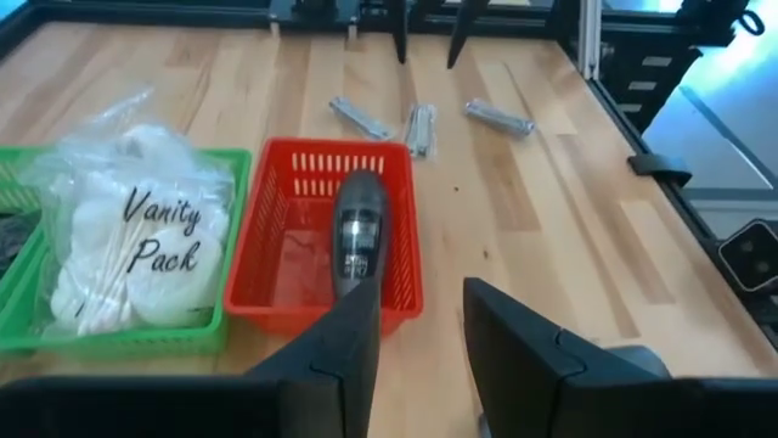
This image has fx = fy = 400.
Query: From the wrist camera's view, on which side of the gripper, right or left, could another object sit while sharing the vanity pack near (x=128, y=248)'s side? Return JSON.
Result: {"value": "left"}
Query: Which way should the camera pan to push the green bin near (x=130, y=336) out of the frame as quickly as possible: left or right? Return JSON.
Result: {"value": "right"}
Query: In which direction, right or left, would the green bin near (x=130, y=336) travel across the frame if it were brought toward the middle? Return JSON.
Result: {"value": "right"}
